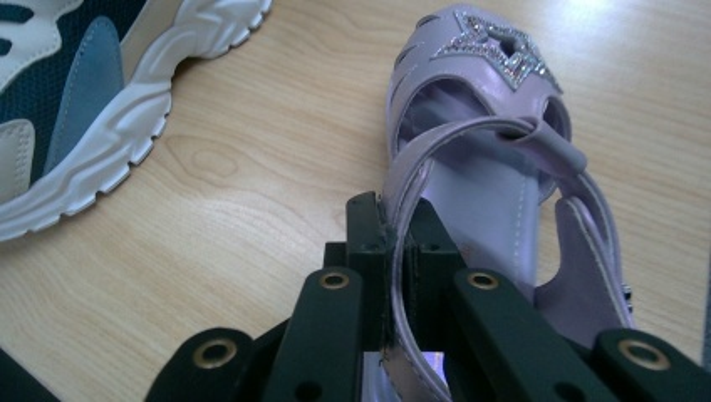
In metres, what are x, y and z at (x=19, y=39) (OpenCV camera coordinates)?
(-0.124, -0.060, 0.135)

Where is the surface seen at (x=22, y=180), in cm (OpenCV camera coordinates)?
(-12.8, -0.8, 13.9)

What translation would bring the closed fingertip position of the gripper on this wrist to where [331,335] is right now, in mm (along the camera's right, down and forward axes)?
(-13, 13, -54)

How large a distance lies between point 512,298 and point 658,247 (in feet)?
0.382

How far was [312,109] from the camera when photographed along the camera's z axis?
0.188m

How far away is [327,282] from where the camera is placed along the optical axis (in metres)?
0.075

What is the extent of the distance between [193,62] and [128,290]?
13.5 cm

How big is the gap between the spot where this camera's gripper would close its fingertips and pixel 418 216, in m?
0.016

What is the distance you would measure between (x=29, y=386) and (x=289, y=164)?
125 millimetres

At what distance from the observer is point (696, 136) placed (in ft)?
0.546

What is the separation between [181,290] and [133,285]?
2.1 cm

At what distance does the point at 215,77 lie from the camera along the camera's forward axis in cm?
20.4

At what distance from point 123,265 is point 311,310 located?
0.122 meters

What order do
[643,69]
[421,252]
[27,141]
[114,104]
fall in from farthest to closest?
[643,69] > [114,104] > [27,141] > [421,252]

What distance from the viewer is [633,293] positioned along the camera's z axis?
133 millimetres

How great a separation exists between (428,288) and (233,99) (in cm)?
15.9

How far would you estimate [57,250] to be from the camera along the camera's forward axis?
15.5 centimetres

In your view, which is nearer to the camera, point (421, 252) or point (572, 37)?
point (421, 252)

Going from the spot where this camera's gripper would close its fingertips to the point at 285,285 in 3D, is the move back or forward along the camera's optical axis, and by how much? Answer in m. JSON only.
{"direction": "forward", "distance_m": 0.029}

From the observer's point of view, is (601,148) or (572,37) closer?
(601,148)

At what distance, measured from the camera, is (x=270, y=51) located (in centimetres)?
21.4

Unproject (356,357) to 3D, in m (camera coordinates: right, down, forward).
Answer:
(0.000, 0.023, 0.054)

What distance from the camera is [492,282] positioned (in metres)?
0.073

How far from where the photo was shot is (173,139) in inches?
7.19

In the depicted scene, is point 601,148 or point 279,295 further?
point 601,148

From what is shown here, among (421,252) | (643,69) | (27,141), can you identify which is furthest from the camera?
(643,69)

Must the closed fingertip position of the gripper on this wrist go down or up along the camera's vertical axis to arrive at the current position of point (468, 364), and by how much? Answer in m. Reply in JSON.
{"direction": "down", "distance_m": 0.022}
